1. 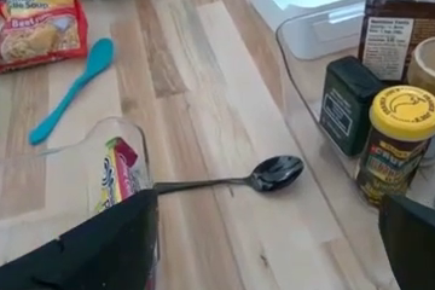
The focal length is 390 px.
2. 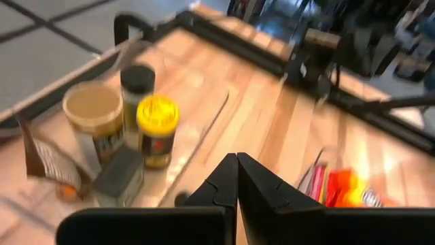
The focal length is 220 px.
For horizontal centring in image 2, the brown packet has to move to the right.
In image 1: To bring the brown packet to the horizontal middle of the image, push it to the left.
